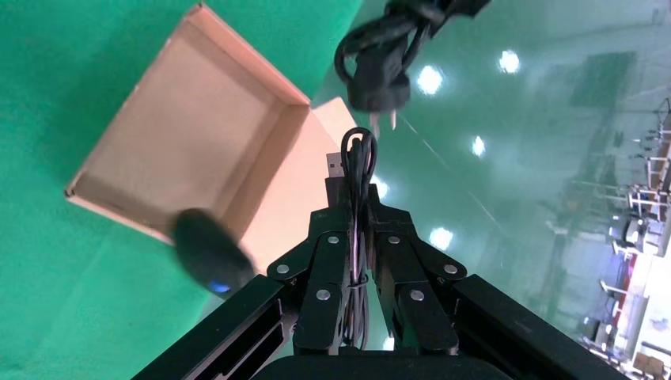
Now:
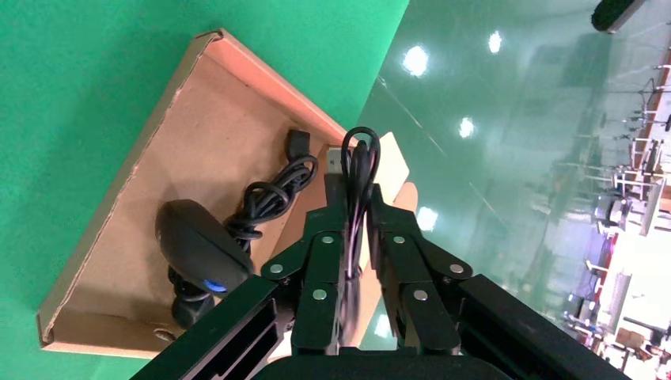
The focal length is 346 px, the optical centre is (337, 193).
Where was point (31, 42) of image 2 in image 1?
out of view
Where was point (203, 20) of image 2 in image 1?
out of view
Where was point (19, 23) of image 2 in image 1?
out of view
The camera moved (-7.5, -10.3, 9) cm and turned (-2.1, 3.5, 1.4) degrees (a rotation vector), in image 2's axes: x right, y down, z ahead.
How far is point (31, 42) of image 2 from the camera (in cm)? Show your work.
Match in image 1: out of view, so can't triangulate
Estimated depth ≈ 20.6 cm
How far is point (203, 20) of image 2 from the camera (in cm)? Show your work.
Match in image 1: out of view, so can't triangulate
Estimated depth ≈ 26.9 cm
